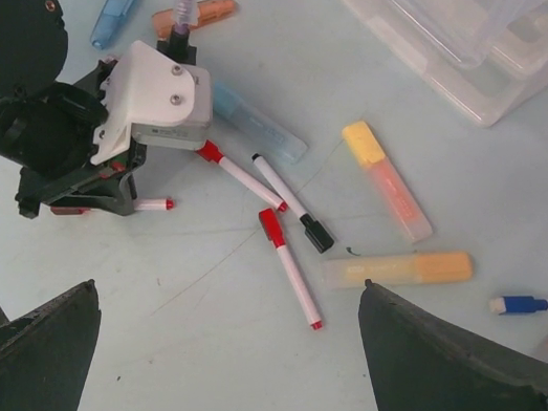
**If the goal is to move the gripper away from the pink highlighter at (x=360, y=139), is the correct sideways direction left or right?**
left

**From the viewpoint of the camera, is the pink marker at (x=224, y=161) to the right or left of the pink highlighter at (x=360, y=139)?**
left

